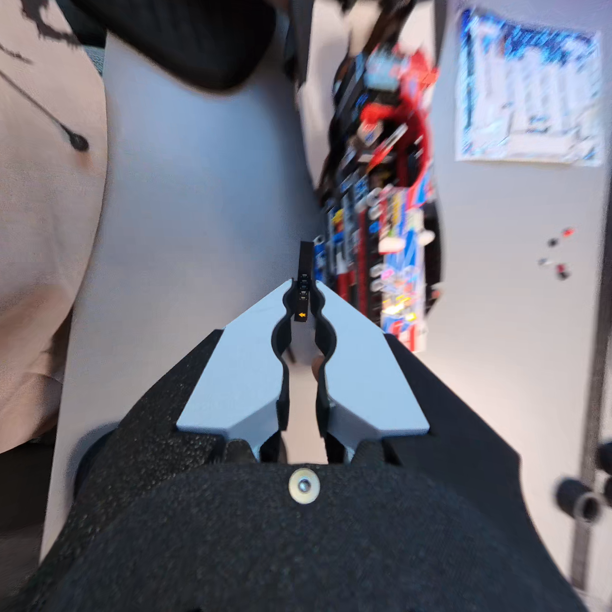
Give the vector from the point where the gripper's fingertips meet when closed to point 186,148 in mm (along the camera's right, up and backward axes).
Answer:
(-115, 137, -94)

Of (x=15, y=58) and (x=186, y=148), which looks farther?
(x=186, y=148)

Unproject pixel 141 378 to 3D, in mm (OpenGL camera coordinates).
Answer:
(-155, -69, -243)

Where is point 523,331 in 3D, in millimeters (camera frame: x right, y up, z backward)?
(261, -30, -308)

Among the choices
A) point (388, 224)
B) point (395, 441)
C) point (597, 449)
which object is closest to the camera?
point (395, 441)

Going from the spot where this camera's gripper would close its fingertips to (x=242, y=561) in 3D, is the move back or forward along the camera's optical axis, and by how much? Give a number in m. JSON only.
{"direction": "back", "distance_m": 0.112}

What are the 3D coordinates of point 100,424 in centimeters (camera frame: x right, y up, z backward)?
(-18.9, -10.9, -23.7)

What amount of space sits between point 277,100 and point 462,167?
8.50 inches

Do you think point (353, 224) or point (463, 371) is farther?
point (463, 371)

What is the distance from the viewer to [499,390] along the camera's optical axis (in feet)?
0.996

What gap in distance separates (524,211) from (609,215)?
12.6 centimetres

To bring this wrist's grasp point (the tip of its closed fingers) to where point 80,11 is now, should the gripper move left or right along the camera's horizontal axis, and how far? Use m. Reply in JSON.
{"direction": "left", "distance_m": 0.205}

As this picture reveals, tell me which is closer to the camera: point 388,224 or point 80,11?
point 388,224

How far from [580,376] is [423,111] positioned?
0.381 m

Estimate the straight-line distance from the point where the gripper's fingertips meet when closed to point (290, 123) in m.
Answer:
0.205

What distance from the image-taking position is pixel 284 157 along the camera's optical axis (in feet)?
0.860

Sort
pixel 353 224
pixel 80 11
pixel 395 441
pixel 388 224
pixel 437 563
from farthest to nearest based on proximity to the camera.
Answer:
pixel 80 11
pixel 353 224
pixel 388 224
pixel 395 441
pixel 437 563

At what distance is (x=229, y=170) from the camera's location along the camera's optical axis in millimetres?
254

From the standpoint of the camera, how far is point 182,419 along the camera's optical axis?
6.5cm

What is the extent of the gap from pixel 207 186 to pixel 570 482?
539 mm

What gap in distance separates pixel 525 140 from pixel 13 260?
0.502 metres

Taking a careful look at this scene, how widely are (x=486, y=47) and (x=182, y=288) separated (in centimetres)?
43.1

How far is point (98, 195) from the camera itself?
228 millimetres

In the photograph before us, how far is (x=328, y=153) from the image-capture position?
187 mm

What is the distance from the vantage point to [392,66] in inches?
5.64

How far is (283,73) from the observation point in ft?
0.856

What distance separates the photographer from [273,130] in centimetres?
26.0
